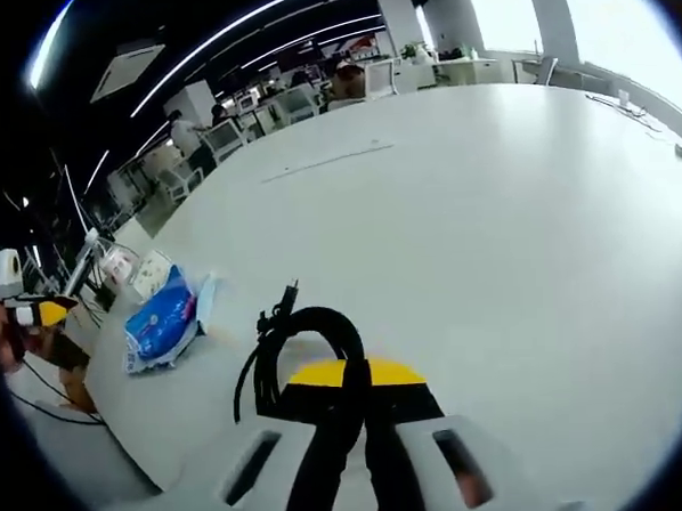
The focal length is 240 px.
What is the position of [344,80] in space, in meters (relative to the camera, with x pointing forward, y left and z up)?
(1.923, -0.025, 1.725)

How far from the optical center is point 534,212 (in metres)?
0.187

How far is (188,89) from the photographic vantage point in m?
3.708

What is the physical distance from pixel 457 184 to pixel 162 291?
0.407 m

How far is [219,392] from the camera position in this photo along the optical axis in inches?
6.72

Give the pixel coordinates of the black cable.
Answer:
(299, 348)

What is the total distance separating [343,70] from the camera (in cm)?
189.0

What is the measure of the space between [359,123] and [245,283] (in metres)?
0.527

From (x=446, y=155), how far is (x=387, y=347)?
0.970ft

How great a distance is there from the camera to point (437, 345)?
0.147m

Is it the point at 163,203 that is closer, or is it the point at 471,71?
the point at 471,71

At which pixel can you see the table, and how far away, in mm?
[510, 236], 181 mm

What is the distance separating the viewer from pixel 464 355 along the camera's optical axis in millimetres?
133

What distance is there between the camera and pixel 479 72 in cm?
194.3

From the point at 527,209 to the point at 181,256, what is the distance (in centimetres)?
54.6

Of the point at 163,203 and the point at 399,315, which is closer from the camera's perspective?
the point at 399,315

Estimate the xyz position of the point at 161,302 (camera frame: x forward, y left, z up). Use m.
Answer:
(0.252, 0.241, -0.064)

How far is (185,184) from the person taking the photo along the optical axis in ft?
8.102

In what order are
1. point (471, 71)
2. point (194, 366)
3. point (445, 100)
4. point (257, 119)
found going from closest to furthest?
point (194, 366) → point (445, 100) → point (471, 71) → point (257, 119)
